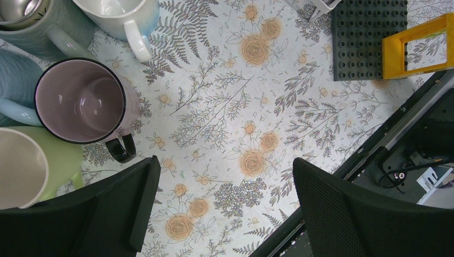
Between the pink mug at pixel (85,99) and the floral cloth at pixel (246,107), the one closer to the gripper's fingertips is the floral cloth.
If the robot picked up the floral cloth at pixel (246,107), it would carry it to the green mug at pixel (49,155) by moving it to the left in the frame.
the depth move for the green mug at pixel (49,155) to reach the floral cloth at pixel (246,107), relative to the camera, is farther
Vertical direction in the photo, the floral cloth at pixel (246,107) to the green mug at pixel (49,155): down.
